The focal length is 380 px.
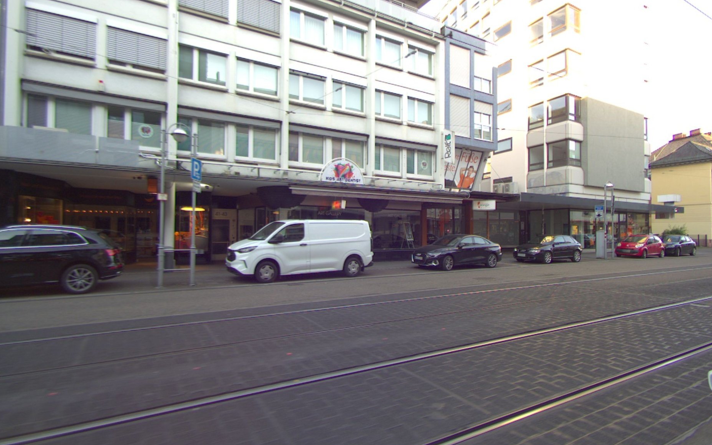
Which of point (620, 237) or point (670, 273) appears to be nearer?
point (670, 273)

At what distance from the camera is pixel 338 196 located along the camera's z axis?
17.7 metres

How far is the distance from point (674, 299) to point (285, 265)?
988cm

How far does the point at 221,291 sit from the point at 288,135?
9288 millimetres

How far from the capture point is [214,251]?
19.8 metres

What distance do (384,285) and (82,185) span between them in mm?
14152

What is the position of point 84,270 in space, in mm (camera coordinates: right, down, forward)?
(-6846, 1157, 9614)

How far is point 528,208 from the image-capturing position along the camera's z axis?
3067 centimetres

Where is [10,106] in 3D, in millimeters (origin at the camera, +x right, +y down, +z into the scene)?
(-10875, -3510, 12042)

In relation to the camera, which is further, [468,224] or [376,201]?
[468,224]

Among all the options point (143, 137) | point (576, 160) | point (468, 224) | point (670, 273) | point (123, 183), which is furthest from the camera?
point (576, 160)

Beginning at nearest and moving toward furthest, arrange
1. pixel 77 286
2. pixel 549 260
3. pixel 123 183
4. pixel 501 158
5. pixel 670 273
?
pixel 77 286 → pixel 670 273 → pixel 123 183 → pixel 549 260 → pixel 501 158

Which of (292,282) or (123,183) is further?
(123,183)

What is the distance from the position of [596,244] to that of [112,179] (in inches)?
1007

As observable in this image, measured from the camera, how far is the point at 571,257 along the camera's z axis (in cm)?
2030

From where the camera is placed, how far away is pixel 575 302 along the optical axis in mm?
7513

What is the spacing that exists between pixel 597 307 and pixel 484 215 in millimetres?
17416

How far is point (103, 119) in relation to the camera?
13.7 meters

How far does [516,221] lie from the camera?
28.4 m

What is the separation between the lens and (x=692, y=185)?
4065cm

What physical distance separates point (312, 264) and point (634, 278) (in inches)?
385

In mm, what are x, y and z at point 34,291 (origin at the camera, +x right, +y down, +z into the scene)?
(-7925, 1635, 9407)

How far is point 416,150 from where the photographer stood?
69.1 feet
